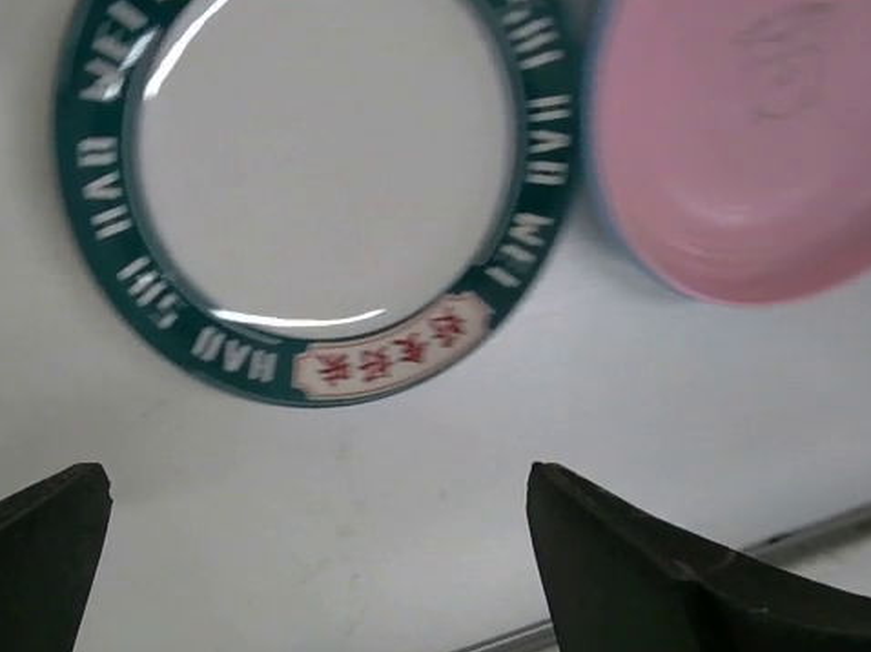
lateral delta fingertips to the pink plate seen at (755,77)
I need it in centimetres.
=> Should be 18.6 centimetres right.
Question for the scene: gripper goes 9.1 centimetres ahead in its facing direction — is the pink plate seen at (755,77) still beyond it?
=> yes
